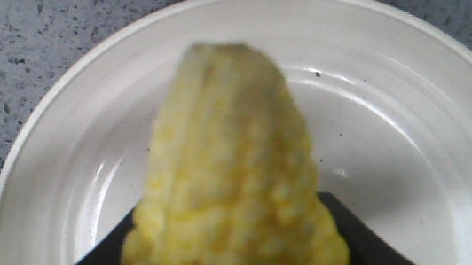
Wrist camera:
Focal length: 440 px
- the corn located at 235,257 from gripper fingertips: 0.045 metres
